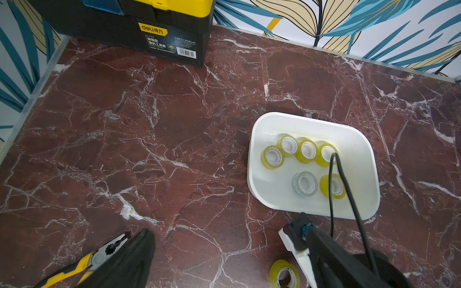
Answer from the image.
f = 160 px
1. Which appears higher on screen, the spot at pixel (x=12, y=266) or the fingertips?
The fingertips are higher in the image.
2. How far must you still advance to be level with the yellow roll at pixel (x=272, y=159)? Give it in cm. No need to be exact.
Around 23 cm to go.
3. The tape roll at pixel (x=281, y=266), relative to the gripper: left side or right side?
right
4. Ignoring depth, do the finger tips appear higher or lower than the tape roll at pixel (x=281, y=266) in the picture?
In the picture, the finger tips appear higher than the tape roll at pixel (x=281, y=266).
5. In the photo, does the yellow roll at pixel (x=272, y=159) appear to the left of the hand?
no
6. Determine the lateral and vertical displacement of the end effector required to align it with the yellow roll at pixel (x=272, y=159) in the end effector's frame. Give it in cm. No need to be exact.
The gripper should go 9 cm right and 10 cm down.
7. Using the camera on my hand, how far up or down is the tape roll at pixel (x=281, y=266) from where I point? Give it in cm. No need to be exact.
Moving 22 cm down aligns it.
